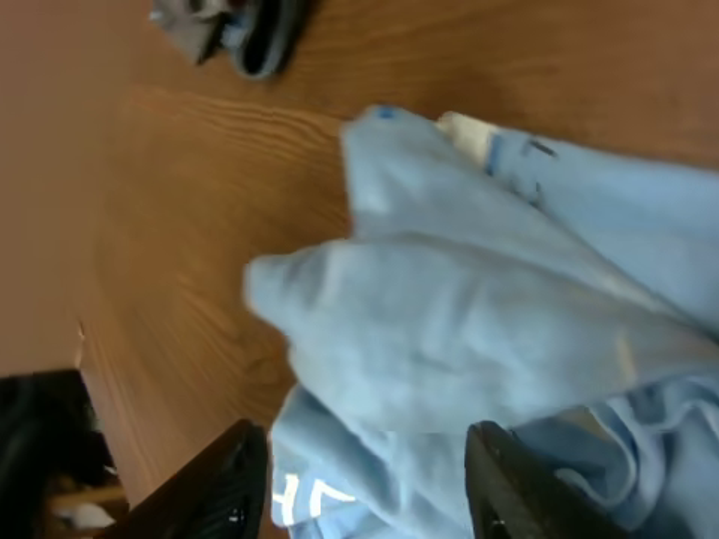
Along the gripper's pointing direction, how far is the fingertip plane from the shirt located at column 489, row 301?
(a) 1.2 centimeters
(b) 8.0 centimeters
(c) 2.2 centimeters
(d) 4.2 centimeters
(d)
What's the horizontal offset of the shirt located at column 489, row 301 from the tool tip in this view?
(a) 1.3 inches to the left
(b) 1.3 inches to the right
(b)
